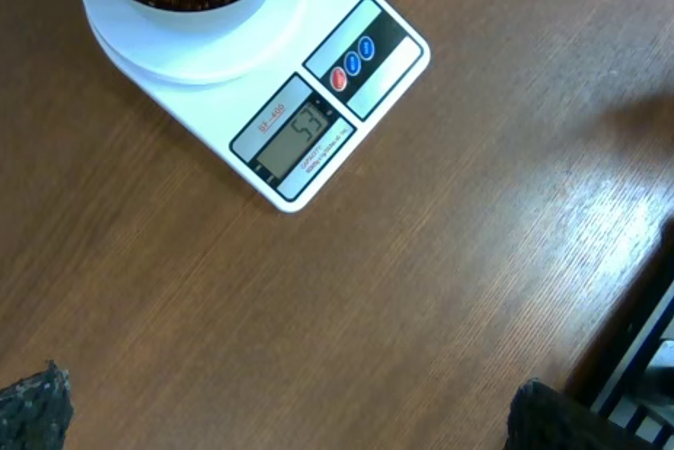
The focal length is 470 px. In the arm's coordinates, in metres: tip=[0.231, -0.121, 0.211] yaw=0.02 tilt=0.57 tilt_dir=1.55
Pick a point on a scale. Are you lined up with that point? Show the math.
Scale: at (278, 82)
Spot straight below the gripper: (287, 324)
Offset right in the image ≈ -0.008 m
Offset up in the image ≈ 0.157 m
Image right, in the arm's axes = (cos(yaw), sin(yaw)) = (cos(0.02), sin(0.02)) = (1.000, 0.020)
Image up, in the arm's axes = (-sin(yaw), cos(yaw)) = (-0.020, 1.000)
Move = offset right * image right + offset up * image up = -0.008 * (1.000, 0.020) + 0.157 * (-0.020, 1.000) = (-0.011, 0.157) m
Target = tip + move = (0.231, -0.121) + (-0.011, 0.157) = (0.220, 0.036) m
Length of the move = sqrt((-0.011)^2 + 0.157^2) = 0.157 m
Lined up (within 0.02 m)? 0.157 >= 0.02, so no
